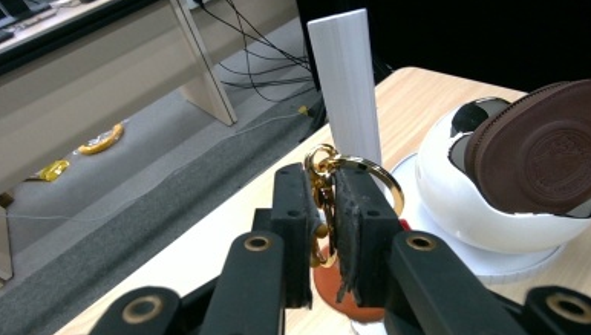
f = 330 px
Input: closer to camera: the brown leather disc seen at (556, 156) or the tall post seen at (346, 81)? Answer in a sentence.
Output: Comparing the brown leather disc seen at (556, 156) and the tall post seen at (346, 81), the smaller distance from the camera belongs to the tall post.
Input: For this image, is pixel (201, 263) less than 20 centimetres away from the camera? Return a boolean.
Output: false
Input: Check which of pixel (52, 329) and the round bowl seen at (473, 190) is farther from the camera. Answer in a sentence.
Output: Given pixel (52, 329) and the round bowl seen at (473, 190), the farther one from the lens is pixel (52, 329).
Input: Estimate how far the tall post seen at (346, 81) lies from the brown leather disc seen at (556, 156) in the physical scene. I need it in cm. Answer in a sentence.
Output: As the crow flies, the brown leather disc seen at (556, 156) to the tall post seen at (346, 81) is 19.5 centimetres.
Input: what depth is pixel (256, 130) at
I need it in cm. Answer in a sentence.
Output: The distance from the camera to pixel (256, 130) is 163.0 centimetres.
